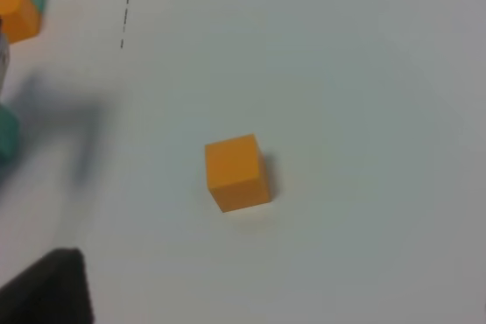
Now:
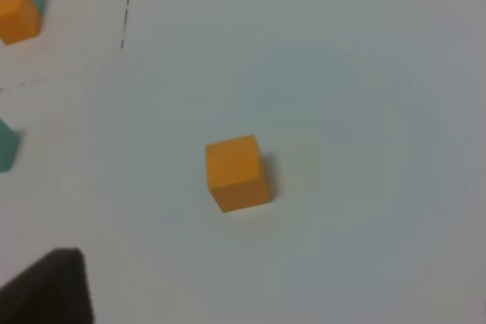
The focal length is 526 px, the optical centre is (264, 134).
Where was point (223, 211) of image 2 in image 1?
[223, 211]
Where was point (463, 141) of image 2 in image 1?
[463, 140]
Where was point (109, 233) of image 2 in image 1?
[110, 233]
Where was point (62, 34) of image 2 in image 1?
[62, 34]
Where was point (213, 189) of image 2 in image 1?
[212, 189]
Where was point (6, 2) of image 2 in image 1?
[6, 1]
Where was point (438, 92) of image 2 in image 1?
[438, 91]
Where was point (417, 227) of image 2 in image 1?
[417, 226]
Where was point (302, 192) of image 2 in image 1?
[302, 191]
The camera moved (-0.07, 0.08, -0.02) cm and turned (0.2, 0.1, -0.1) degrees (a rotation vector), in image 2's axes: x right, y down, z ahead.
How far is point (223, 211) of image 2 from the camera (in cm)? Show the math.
Same point in image 1: (223, 211)
Lens distortion: small
Without the rotation = (223, 211) rotated by (-0.2, -0.1, 0.1) degrees = (222, 213)
Shift in y = 213 - 211 = 2 px, too small to triangulate
Depth by eye ~ 40.7 cm
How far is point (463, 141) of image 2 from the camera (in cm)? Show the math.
Same point in image 1: (463, 140)
Lens distortion: small
Without the rotation = (463, 140) rotated by (-0.2, -0.1, 0.1) degrees = (462, 142)
Shift in x = 462 - 463 = -1 px, too small to triangulate
Depth by eye ~ 40.8 cm
